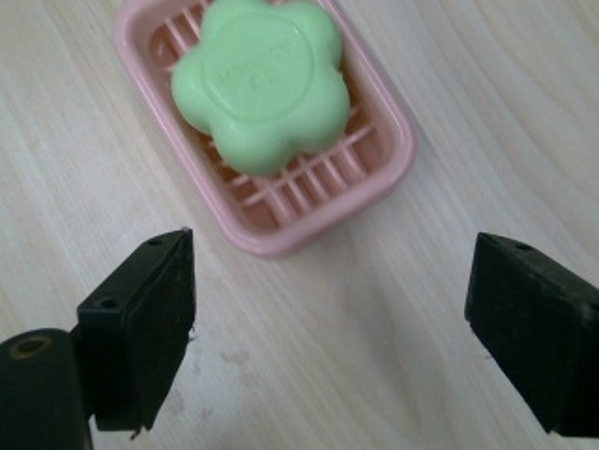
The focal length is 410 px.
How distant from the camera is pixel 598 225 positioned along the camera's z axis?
0.18 m

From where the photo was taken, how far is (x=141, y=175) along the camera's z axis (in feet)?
0.62

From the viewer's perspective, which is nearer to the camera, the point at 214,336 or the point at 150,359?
the point at 150,359

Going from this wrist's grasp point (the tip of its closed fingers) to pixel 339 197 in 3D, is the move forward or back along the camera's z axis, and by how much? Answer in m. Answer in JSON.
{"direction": "forward", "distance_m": 0.043}

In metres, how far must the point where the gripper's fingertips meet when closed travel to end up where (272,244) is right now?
0.04

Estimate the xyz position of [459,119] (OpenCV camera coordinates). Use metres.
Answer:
(0.073, -0.049, 0.188)

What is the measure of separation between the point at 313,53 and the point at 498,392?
0.16 m

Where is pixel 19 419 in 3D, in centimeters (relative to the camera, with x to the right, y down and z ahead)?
(-3.5, 2.4, 4.9)

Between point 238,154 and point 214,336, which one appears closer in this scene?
point 238,154

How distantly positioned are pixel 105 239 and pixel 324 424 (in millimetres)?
131

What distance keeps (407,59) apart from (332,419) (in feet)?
0.55

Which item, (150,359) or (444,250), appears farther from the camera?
(444,250)

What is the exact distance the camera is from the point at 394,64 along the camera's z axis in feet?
0.62

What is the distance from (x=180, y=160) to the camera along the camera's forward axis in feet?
0.51

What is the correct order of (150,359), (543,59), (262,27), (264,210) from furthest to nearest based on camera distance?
(543,59) > (264,210) > (262,27) > (150,359)

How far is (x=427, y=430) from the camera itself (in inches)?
7.06

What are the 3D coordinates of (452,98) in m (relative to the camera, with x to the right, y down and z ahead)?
(0.070, -0.058, 0.188)

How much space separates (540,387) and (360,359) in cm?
11.2

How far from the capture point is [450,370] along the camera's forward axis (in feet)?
0.59

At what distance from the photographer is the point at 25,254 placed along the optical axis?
0.622 ft

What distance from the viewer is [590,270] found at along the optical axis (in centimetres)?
18.2

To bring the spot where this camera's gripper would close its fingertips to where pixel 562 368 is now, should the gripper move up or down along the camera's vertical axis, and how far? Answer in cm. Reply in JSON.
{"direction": "down", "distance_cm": 1.8}

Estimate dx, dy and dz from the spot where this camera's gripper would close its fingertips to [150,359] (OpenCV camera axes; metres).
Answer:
(-0.033, 0.018, -0.040)

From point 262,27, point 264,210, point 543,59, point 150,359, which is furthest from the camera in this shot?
point 543,59

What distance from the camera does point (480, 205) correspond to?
0.18 meters

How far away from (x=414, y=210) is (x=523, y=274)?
0.354ft
